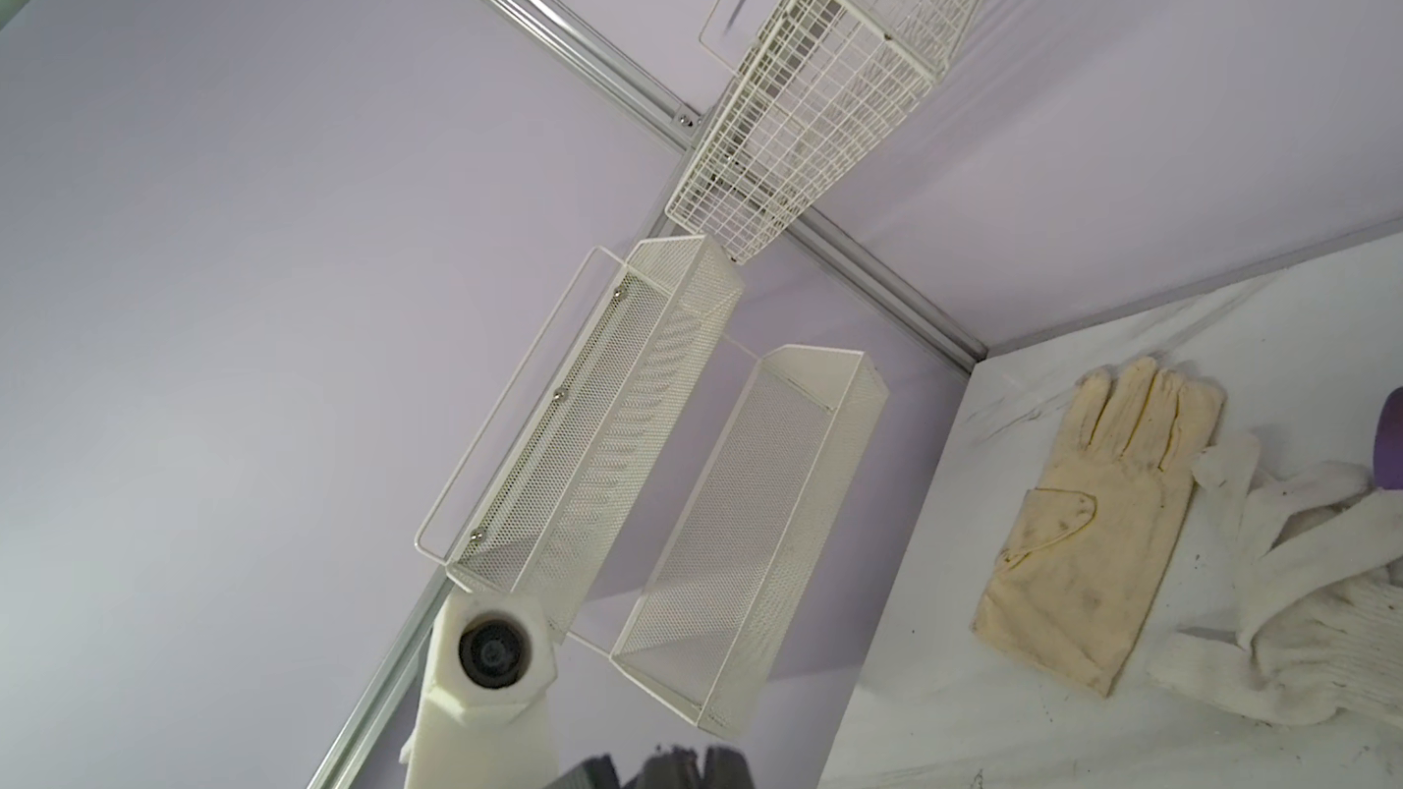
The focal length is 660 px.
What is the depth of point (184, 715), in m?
0.522
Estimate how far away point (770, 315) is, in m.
0.743
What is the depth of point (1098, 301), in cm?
65.0
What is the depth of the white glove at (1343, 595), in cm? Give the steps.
Physical span: about 11.8 cm
Edges: (1307, 723), (1373, 493)
Span in pixels = sqrt((1373 - 1307)^2 + (723 - 493)^2) = 239 px
Distance from the camera = focal length * physical span / span in pixels = 660 * 11.8 / 239 = 32.6 cm
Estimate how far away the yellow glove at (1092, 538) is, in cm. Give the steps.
Physical span: about 23.2 cm
Edges: (1038, 665), (1164, 371)
Span in pixels = sqrt((1164 - 1038)^2 + (665 - 371)^2) = 320 px
Distance from the camera = focal length * physical span / span in pixels = 660 * 23.2 / 320 = 47.9 cm
